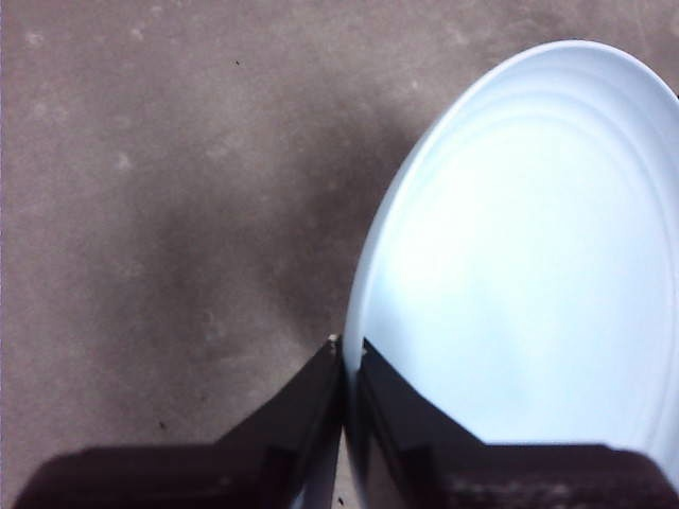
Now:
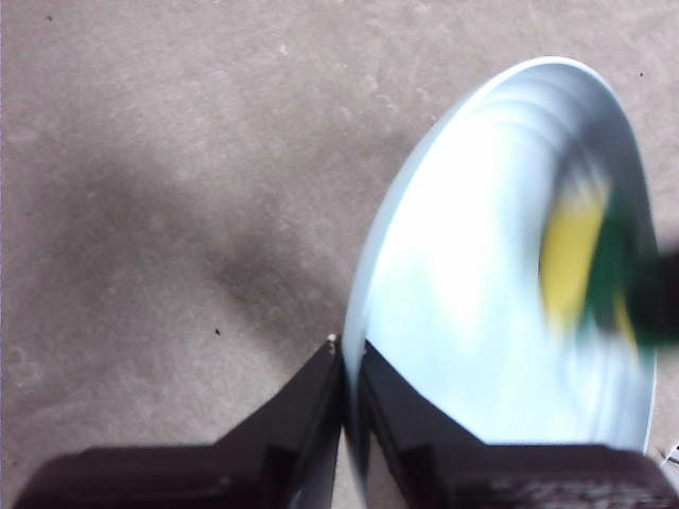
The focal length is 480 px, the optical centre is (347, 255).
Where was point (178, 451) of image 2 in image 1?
on the gripper
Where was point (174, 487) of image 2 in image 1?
on the gripper
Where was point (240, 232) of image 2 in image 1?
hidden
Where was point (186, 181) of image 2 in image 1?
[334, 191]
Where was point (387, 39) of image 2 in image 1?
hidden
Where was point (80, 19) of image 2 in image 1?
[259, 64]
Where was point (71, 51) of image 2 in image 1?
[253, 88]
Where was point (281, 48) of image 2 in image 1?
[414, 84]
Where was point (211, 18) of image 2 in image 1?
[358, 61]
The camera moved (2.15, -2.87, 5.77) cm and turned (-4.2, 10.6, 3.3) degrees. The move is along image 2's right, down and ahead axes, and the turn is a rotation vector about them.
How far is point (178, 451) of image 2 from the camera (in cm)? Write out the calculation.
Same point in image 1: it moves with the camera, so can't triangulate
Estimated depth ≈ 5.7 cm
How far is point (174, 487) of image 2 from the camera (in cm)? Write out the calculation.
Same point in image 1: it moves with the camera, so can't triangulate
Estimated depth ≈ 5.2 cm
